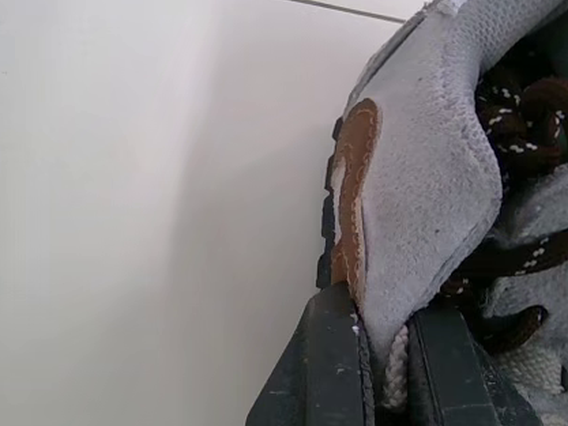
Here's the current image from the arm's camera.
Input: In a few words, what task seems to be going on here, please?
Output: Gripping or picking up a shoe
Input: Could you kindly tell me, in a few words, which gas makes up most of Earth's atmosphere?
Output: Nitrogen
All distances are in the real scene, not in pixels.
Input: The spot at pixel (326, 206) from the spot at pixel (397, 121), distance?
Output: I get 4.6 centimeters.
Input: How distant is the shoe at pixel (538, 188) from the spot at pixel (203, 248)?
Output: Roughly 6.9 centimeters.
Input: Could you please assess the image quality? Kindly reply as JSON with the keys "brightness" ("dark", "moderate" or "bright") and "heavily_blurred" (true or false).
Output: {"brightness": "bright", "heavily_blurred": false}
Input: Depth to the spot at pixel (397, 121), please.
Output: Around 8.2 centimeters.
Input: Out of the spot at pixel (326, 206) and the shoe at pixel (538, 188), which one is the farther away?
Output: It would be the spot at pixel (326, 206).
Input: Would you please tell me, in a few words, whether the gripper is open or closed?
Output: Closed, pinching something
